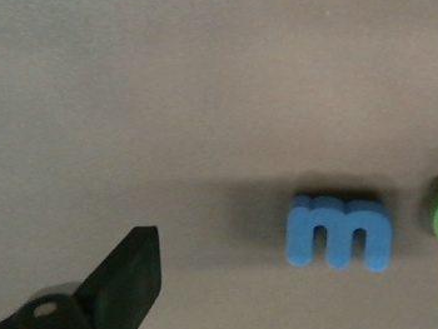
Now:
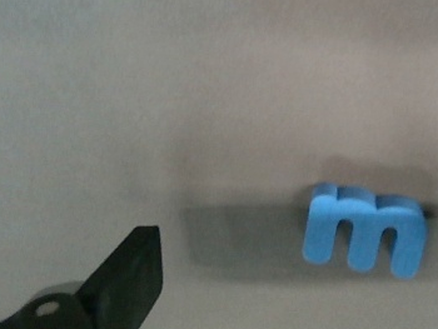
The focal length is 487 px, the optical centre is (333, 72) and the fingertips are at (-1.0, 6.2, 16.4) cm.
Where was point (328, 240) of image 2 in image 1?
[307, 245]
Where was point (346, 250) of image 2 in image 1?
[324, 251]
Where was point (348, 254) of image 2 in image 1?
[326, 254]
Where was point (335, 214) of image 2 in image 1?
[310, 222]
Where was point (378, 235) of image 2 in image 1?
[350, 236]
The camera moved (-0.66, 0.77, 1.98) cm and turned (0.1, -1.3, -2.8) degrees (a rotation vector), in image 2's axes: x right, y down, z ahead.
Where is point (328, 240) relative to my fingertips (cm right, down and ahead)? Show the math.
Match in image 1: (307, 245)
Lens distortion: small
Without the rotation = (307, 245) rotated by (-0.1, 1.3, 2.8) degrees = (310, 245)
Parallax in x = 310 - 328 = -18 px
Pixels from centre = 310 - 333 = -23 px
Depth = (focal length * move right - pixels from centre * move ahead) / parallax = (487 * (-0.66) - (-23) * 1.98) / (-18) = (-321.42 - (-45.54)) / (-18) = -275.88 / (-18) = 15.3 cm
Right of the camera = (x - centre x) * depth / focal length = (328 - 333) * 15.3 / 487 = -0.2 cm
Down from the camera = (y - centre y) * depth / focal length = (240 - 72) * 15.3 / 487 = 5.3 cm
From the fingertips = (right, down, depth) - fingertips = (-0.2, 5.3, 15.3) - (-1.0, 6.2, 16.4) = (0.8, -0.9, -1.1) cm
Is that point where the fingertips would close? yes
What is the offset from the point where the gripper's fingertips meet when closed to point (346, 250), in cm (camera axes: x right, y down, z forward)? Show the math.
Match in image 1: (324, 251)
Lens distortion: small, but the parallax is too slight for a reliable depth
Estimated depth ~ 15.8 cm
Right of the camera = (x - centre x) * depth / focal length = (346 - 333) * 15.8 / 487 = 0.4 cm
Down from the camera = (y - centre y) * depth / focal length = (250 - 72) * 15.8 / 487 = 5.8 cm
From the fingertips = (right, down, depth) - fingertips = (0.4, 5.8, 15.8) - (-1.0, 6.2, 16.4) = (1.4, -0.4, -0.6) cm
Is that point where the fingertips would close? yes
